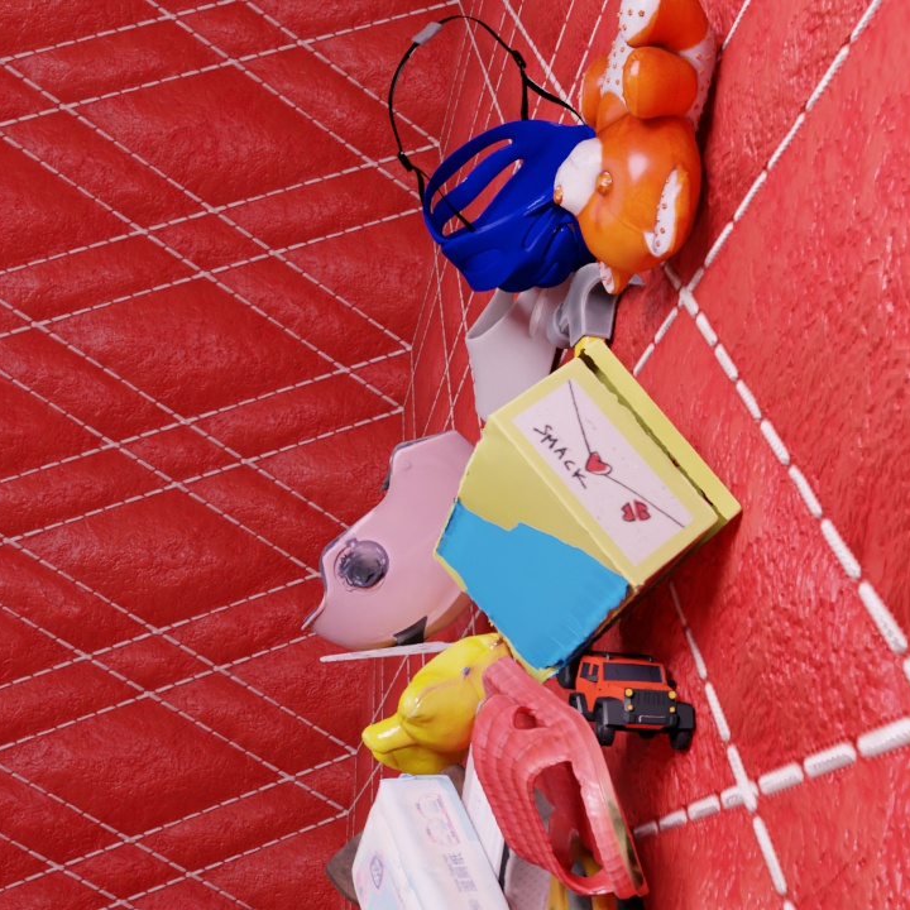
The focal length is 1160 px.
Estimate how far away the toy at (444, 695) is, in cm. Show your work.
Endpoints: (504, 639), (386, 767)
Physical size: about 16.8 cm
Apparent size = sqrt((504 - 386)^2 + (767 - 639)^2) = 174 px
Distance = focal length * physical size / apparent size = 1160 * 16.8 / 174 = 112.0 cm
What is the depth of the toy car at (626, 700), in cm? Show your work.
Endpoints: (570, 705), (692, 705)
Physical size: about 6.8 cm
Apparent size = 692 - 570 = 122 px
Distance = focal length * physical size / apparent size = 1160 * 6.8 / 122 = 64.7 cm
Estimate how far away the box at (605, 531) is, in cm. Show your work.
Endpoints: (466, 592), (670, 420)
Physical size: about 15.5 cm
Apparent size = sqrt((670 - 466)^2 + (592 - 420)^2) = 267 px
Distance = focal length * physical size / apparent size = 1160 * 15.5 / 267 = 67.3 cm
